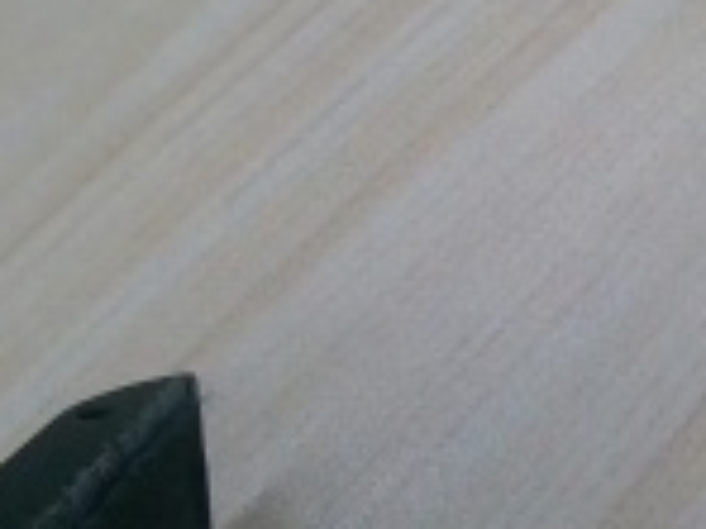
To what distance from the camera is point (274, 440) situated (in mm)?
118

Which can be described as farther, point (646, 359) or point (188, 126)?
point (188, 126)

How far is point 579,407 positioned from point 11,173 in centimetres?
7.9

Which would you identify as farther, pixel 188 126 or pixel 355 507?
pixel 188 126

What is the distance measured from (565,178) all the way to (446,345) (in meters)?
0.03

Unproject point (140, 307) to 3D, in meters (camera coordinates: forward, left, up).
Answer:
(0.130, 0.025, -0.006)

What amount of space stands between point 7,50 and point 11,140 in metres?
0.02

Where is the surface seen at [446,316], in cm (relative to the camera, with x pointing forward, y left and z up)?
(12.3, -1.1, -0.6)

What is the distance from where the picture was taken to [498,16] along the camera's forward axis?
14.8 centimetres

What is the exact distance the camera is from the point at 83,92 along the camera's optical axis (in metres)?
0.15

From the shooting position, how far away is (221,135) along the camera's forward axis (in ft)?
0.47

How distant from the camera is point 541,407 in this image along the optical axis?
115 mm

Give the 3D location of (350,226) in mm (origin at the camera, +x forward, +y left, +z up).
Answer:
(132, 0, 4)

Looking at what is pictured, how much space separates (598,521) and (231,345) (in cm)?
4.7

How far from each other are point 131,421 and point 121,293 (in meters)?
0.05

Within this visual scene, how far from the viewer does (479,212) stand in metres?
0.13

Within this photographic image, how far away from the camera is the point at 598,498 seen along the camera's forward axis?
108 mm

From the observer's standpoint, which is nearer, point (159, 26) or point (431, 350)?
point (431, 350)

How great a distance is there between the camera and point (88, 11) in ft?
0.52

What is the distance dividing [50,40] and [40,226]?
3.1 cm

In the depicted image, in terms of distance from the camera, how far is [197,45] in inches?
5.95
